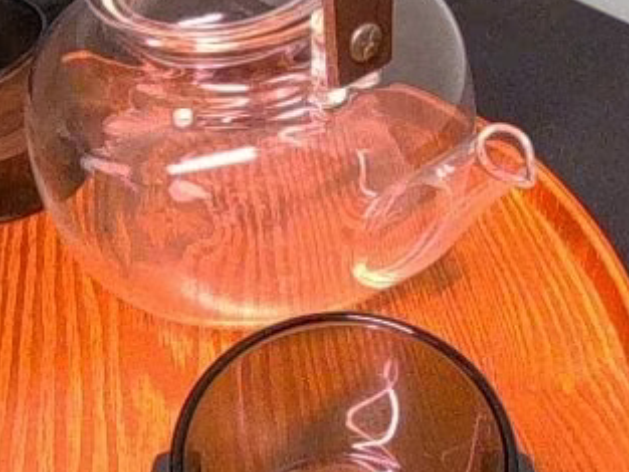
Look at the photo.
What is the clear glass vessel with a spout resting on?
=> a round wooden tray
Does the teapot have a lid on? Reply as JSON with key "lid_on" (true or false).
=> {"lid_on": false}
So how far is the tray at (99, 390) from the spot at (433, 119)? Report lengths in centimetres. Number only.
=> 12.7
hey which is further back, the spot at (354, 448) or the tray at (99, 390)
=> tray at (99, 390)
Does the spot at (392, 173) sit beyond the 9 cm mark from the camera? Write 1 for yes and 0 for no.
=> 1
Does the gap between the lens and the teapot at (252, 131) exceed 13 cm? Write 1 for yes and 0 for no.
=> 1
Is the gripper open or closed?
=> can't tell, no gripper clearly visible
